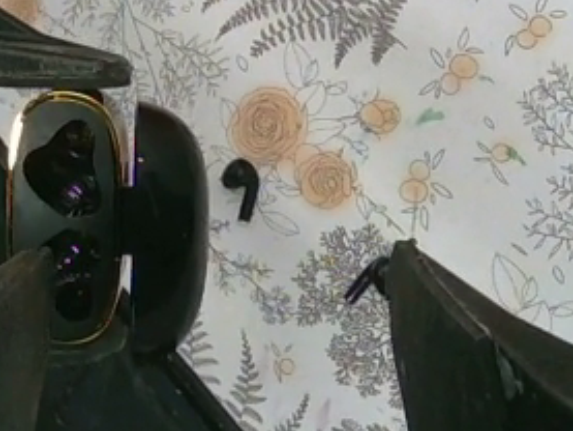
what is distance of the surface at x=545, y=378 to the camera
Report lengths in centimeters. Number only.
8.9
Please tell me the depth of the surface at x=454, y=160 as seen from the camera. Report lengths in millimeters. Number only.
372
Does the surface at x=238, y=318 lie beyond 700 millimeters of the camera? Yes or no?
no
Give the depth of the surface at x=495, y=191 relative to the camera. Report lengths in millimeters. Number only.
365
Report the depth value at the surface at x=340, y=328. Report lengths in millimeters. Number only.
386
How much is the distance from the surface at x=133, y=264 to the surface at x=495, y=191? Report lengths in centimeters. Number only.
23.7
